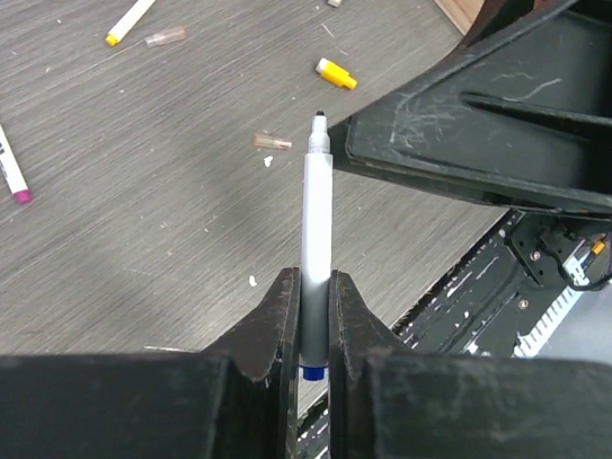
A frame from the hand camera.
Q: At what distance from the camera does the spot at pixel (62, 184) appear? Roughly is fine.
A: 13 in.
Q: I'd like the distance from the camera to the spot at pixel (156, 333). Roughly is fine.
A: 13 in.
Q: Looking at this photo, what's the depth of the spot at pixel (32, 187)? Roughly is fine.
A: 13 in.
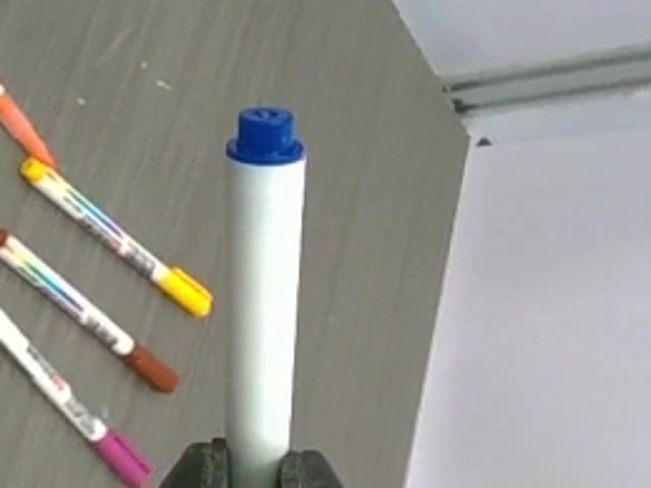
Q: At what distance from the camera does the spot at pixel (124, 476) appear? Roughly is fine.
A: 19 in.
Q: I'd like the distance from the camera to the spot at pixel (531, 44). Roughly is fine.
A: 35 in.
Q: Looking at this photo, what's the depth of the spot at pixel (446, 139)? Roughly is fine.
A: 34 in.
